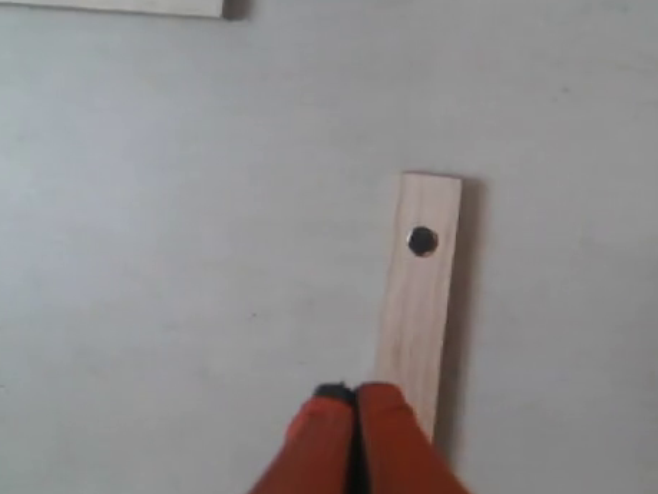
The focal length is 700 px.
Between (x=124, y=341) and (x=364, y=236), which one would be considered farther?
(x=124, y=341)

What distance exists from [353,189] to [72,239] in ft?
0.285

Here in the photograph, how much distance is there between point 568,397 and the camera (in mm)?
188

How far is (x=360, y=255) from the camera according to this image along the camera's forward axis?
7.72 inches

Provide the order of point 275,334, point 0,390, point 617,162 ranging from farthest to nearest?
point 0,390 → point 275,334 → point 617,162

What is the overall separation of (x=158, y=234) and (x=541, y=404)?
119 mm

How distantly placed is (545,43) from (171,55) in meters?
0.102

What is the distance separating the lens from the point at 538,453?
0.629 feet

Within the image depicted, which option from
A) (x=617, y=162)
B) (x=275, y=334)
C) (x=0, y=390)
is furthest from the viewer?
(x=0, y=390)

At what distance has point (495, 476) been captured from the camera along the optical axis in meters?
0.195

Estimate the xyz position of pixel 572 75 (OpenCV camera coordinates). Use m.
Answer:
(0.062, -0.044, 0.177)

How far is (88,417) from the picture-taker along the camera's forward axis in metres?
0.222

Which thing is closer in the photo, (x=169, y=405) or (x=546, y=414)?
(x=546, y=414)

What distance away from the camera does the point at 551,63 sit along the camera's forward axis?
0.585ft

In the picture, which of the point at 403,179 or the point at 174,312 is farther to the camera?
the point at 174,312

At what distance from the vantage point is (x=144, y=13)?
20.0 centimetres

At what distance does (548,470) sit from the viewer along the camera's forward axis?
0.192m

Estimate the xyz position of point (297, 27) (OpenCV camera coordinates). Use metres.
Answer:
(-0.008, -0.059, 0.193)

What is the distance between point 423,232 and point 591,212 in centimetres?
4.4

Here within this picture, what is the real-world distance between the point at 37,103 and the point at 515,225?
5.58 inches

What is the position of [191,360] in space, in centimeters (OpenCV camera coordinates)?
(-4.1, 3.4, 21.2)

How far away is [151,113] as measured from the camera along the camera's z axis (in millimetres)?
205

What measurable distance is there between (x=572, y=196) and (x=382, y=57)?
0.062 m
